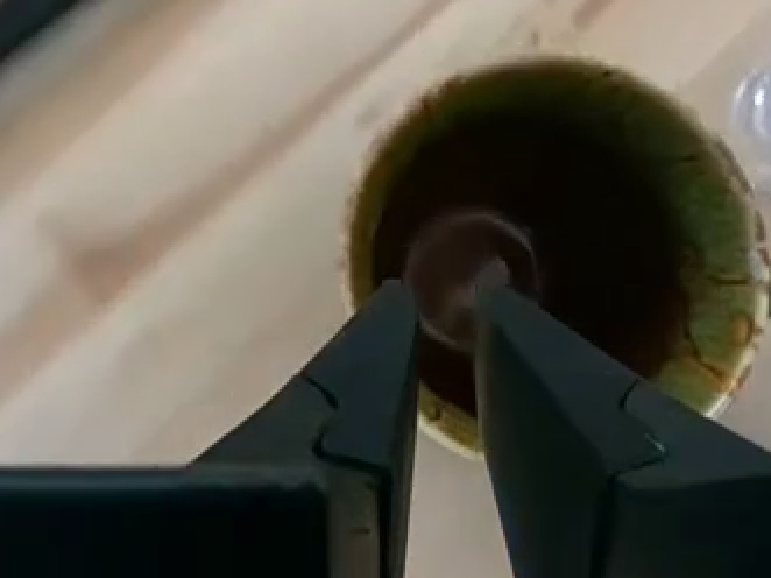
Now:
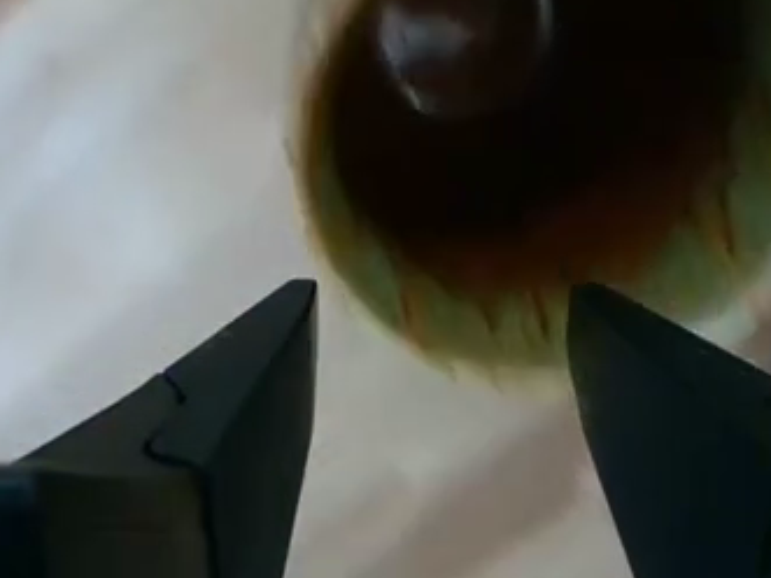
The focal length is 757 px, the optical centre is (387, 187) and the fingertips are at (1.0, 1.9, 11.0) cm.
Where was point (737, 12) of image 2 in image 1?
[659, 193]
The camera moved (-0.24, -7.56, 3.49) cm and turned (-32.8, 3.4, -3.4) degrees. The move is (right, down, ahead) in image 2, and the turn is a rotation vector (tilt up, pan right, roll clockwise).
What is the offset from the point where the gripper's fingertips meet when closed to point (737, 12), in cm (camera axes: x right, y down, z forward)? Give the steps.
Same point in image 1: (659, 193)
Lens distortion: small
Without the rotation = (659, 193) rotated by (32.8, -3.4, 3.4) degrees = (664, -267)
Disparity in y = -267 - 12 = -279 px
Pixels from centre = -267 - 187 = -454 px
Depth = (focal length · move down - pixels from centre · move ahead) / disparity = (757 · (-7.56) - (-454) · 3.49) / (-279) = (-5722.92 - (-1584.46)) / (-279) = -4138.46 / (-279) = 14.8 cm
Right of the camera = (x - centre x) · depth / focal length = (737 - 387) · 14.8 / 757 = 6.8 cm
Down from the camera = (y - centre y) · depth / focal length = (12 - 187) · 14.8 / 757 = -3.4 cm
From the fingertips = (right, down, depth) - fingertips = (6.8, -3.4, 14.8) - (1.0, 1.9, 11.0) = (5.8, -5.3, 3.8) cm
Would closing now pinch that exact spot? no
